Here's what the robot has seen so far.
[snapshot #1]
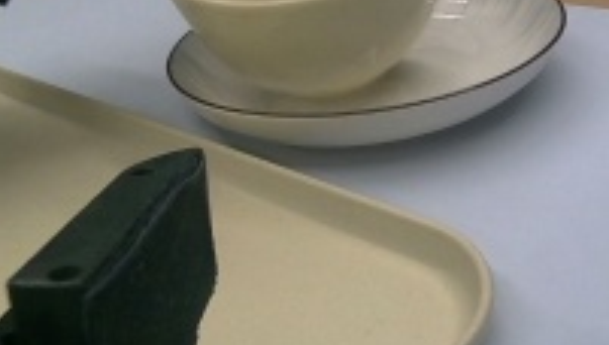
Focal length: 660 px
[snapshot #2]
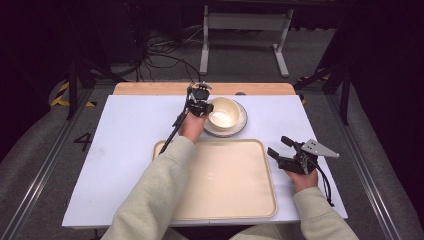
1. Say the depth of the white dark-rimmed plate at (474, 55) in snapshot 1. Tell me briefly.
That's 30.7 centimeters.
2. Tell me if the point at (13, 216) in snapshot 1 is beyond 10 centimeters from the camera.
Yes.
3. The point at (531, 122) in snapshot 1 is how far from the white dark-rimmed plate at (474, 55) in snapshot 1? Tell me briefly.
Approximately 6.1 centimeters.
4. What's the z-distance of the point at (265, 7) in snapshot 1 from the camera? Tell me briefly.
The point at (265, 7) in snapshot 1 sits about 23.5 centimeters away.
